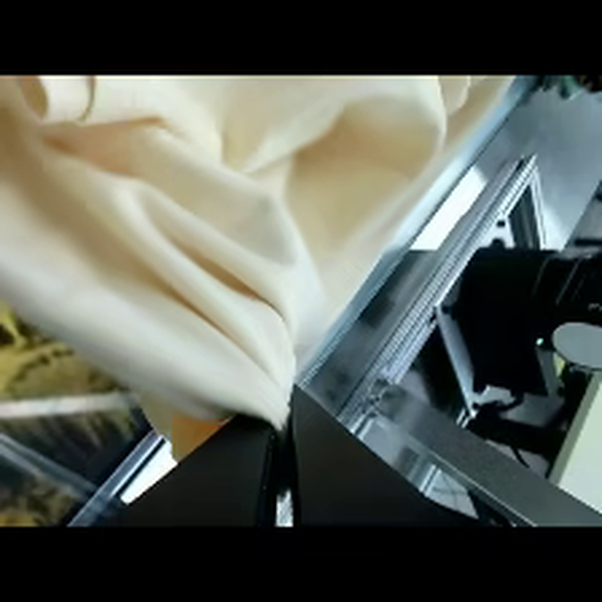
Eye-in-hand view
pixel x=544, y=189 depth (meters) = 0.750
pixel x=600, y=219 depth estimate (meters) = 0.893
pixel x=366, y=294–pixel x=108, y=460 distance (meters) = 0.251
